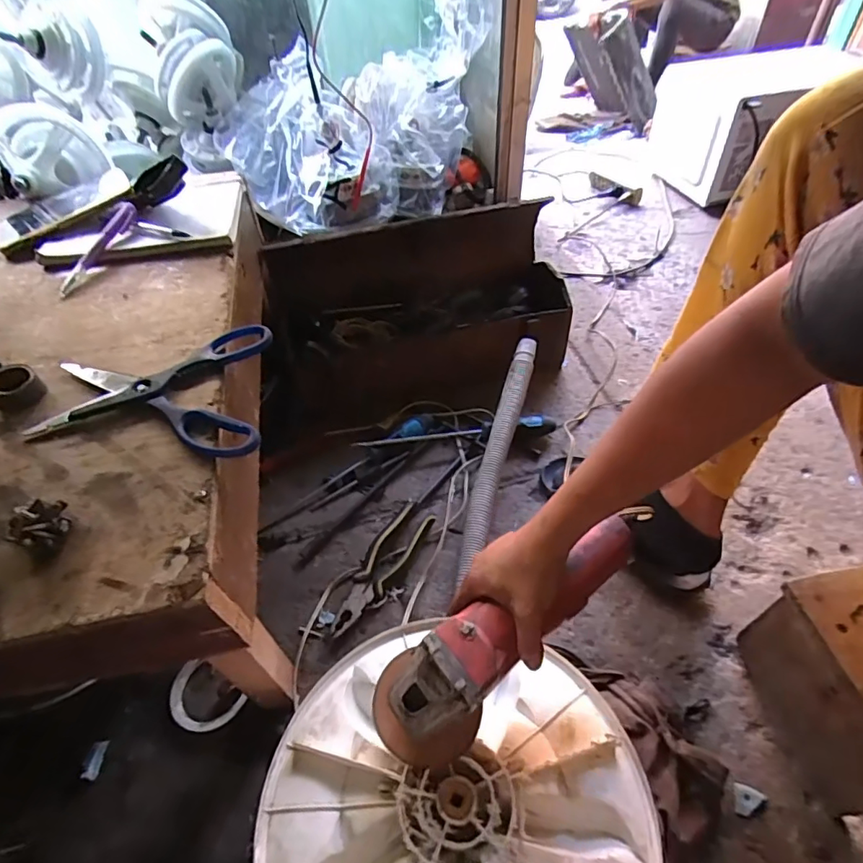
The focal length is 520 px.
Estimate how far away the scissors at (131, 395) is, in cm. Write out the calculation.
Edge pixels: (23, 441), (263, 326)
Actual size across the view ≈ 21.7 cm
Size in the image = √((263 - 23)² + (441 - 326)²) = 266 px
Depth = focal length × actual size / size in the image = 520 × 21.7 / 266 = 42.4 cm
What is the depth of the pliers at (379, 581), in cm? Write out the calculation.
Edge pixels: (433, 526), (329, 631)
Actual size across the view ≈ 18.7 cm
Size in the image = √((433 - 329)² + (631 - 526)²) = 148 px
Depth = focal length × actual size / size in the image = 520 × 18.7 / 148 = 65.7 cm
